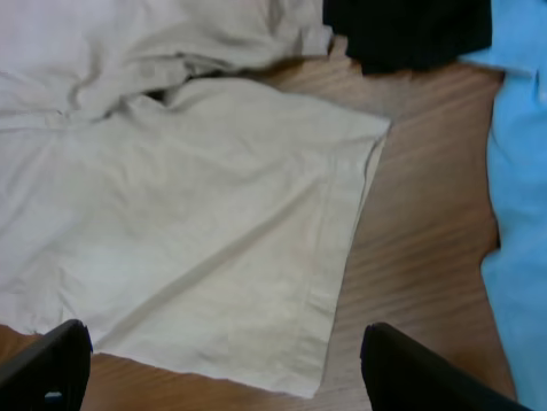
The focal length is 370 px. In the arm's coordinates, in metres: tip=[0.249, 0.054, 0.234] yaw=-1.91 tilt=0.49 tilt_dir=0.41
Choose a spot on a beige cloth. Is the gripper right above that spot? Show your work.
Beige cloth: pixel (145, 216)
Spot straight below the gripper: (321, 225)
Gap right in the image ≈ -0.179 m
Gap up in the image ≈ 0.000 m
Image right, in the arm's axes = (cos(yaw), sin(yaw)) = (cos(-1.91), sin(-1.91)) = (-0.333, -0.943)
Image up, in the arm's axes = (-sin(yaw), cos(yaw)) = (0.943, -0.333)
Move = gap right × image right + gap up × image up = -0.179 × (-0.333, -0.943) + 0.000 × (0.943, -0.333) = (0.060, 0.169) m
New position = tip + move = (0.249, 0.054) + (0.060, 0.169) = (0.309, 0.223) m
Length of the move = √(0.060² + 0.169²) = 0.179 m
Lined up (within 0.02 m)? 0.179 ≥ 0.02, so no
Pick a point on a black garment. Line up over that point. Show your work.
Black garment: pixel (407, 33)
Spot straight below the gripper: (321, 225)
Gap right in the image ≈ 0.060 m
Gap up in the image ≈ 0.147 m
Image right, in the arm's axes = (cos(yaw), sin(yaw)) = (cos(-1.91), sin(-1.91)) = (-0.333, -0.943)
Image up, in the arm's axes = (-sin(yaw), cos(yaw)) = (0.943, -0.333)
Move = gap right × image right + gap up × image up = 0.060 × (-0.333, -0.943) + 0.147 × (0.943, -0.333) = (0.119, -0.106) m
New position = tip + move = (0.249, 0.054) + (0.119, -0.106) = (0.368, -0.052) m
Length of the move = √(0.119² + (-0.106)²) = 0.159 m
Already lined up (within 0.02 m)? 0.159 ≥ 0.02, so no
